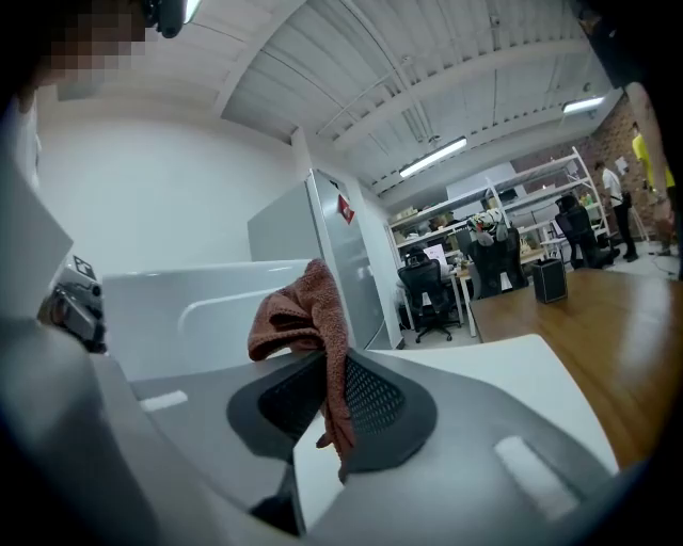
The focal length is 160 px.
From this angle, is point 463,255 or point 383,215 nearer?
point 463,255

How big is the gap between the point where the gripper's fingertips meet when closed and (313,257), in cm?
59.4

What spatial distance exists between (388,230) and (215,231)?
108.50 inches

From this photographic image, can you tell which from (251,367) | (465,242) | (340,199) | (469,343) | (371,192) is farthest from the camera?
(371,192)

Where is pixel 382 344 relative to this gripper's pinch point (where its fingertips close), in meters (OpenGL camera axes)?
(0.252, -0.377, -0.743)

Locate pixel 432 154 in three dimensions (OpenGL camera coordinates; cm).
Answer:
(140.6, 174.0, -192.5)

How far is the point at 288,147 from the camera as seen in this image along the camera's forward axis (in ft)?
5.28

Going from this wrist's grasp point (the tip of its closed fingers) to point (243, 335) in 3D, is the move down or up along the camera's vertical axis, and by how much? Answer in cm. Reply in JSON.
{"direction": "down", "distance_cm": 2.6}

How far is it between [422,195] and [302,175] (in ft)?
9.45

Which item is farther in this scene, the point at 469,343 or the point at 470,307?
the point at 469,343

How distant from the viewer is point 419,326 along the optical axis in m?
2.11

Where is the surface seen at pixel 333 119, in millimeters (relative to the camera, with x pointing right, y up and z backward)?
(-72, 1832, -1555)

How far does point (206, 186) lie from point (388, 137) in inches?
98.63

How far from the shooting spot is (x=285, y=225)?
2.507 feet

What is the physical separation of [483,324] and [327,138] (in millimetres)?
2559

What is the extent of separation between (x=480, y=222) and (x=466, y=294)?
818mm

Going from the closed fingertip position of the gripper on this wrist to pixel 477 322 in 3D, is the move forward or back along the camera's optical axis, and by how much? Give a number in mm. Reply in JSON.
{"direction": "forward", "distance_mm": 299}

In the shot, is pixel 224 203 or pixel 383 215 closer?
pixel 224 203

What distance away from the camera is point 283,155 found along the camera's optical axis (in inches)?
59.39

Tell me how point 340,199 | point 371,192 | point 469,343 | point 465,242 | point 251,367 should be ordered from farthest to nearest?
point 371,192, point 465,242, point 469,343, point 340,199, point 251,367

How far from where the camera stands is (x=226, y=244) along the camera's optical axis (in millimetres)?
910

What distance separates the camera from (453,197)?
10.441 ft

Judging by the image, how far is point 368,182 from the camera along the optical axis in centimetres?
317.3

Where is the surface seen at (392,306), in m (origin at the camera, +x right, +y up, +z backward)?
(0.650, -0.460, -1.907)

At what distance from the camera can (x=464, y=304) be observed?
6.925 feet

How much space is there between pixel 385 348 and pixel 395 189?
340.6 cm

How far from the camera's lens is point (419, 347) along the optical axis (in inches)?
65.48
